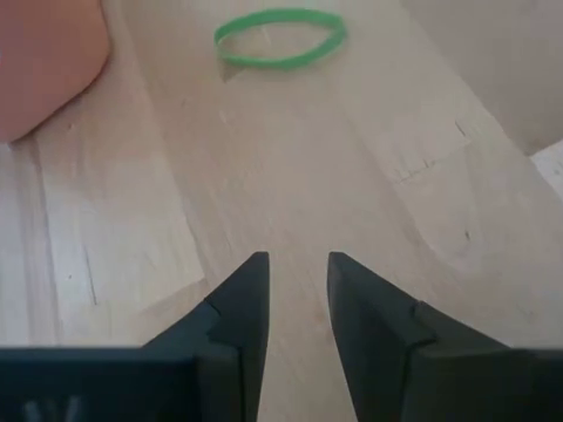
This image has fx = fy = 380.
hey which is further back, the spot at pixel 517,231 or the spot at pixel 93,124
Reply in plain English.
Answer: Looks like the spot at pixel 93,124.
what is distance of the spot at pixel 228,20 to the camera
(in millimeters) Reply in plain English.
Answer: That's 220 mm.
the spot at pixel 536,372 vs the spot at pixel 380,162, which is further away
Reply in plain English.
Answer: Looks like the spot at pixel 380,162.
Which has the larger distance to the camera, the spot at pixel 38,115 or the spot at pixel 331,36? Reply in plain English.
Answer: That's the spot at pixel 38,115.
